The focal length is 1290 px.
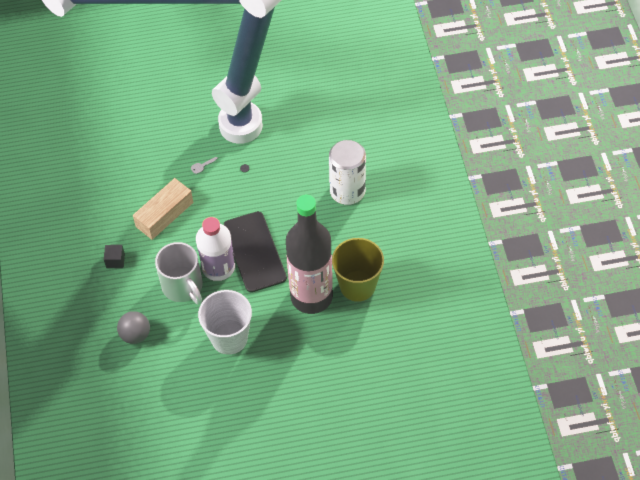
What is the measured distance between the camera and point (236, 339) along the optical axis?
2.180 m

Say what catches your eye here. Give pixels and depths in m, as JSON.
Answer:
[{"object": "bottle", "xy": [215, 250], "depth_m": 2.233}, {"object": "phone", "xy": [255, 252], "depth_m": 2.338}]

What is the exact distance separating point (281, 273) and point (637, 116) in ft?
4.665

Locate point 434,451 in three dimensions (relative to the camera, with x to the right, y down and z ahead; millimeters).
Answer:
(190, 350, 2138)

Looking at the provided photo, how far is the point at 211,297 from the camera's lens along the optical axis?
2200 mm

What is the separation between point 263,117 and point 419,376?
2.048 feet

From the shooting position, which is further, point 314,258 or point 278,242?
point 278,242

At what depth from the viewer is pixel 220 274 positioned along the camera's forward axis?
7.548ft

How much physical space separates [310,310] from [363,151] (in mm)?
301

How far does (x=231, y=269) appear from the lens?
2312 millimetres

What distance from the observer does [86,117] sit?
2.518 metres

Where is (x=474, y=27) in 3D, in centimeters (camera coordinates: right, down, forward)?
(42.2, -58.0, 352.3)

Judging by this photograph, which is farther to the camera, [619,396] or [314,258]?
[619,396]

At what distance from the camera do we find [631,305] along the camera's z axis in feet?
10.044

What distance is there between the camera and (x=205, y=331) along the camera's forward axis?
7.133ft

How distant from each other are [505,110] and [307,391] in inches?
55.48

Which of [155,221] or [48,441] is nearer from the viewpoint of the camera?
[48,441]

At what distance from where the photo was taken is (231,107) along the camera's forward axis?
238.1 cm
